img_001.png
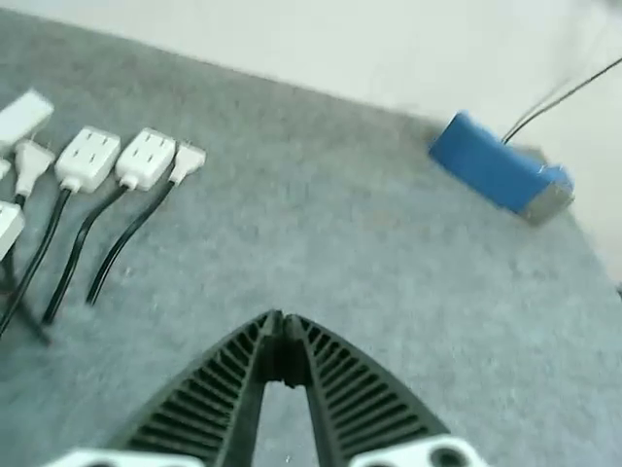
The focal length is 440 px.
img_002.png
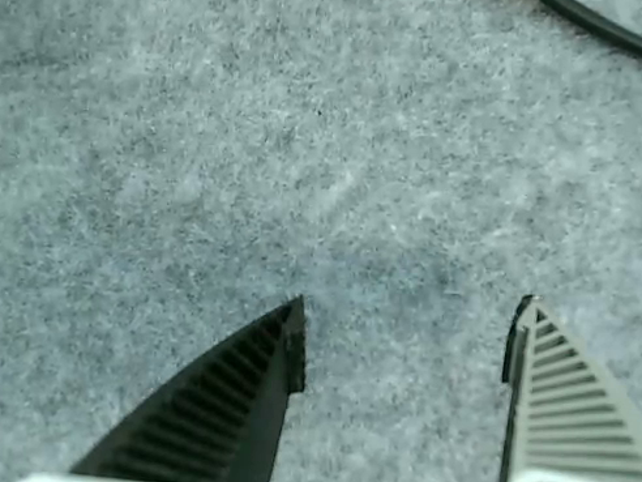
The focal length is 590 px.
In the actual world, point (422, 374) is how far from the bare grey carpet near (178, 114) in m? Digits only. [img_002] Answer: 0.09
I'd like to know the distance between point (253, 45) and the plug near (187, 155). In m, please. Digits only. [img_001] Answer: 0.18
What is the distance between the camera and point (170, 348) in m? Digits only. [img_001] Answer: 0.28
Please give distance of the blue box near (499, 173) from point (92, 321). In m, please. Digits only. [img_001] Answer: 0.41
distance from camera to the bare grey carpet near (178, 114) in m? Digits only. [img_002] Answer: 0.15
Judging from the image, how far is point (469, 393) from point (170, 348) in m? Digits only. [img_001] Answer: 0.22
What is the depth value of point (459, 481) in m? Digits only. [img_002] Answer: 0.14
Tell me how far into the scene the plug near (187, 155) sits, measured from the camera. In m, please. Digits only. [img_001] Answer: 0.37
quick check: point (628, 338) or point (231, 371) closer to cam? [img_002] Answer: point (231, 371)
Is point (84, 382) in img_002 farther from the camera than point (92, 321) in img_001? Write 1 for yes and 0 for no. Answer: 0
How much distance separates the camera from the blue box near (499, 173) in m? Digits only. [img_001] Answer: 0.48
